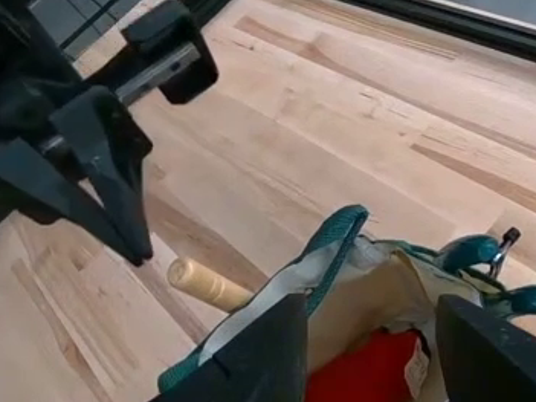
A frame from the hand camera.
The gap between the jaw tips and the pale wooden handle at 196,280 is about 0.178 m.
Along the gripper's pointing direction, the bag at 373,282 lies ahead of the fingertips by 0.158 m.
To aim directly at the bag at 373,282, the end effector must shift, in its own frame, down.
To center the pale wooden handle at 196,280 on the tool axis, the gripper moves 0.084 m to the left and 0.065 m down.
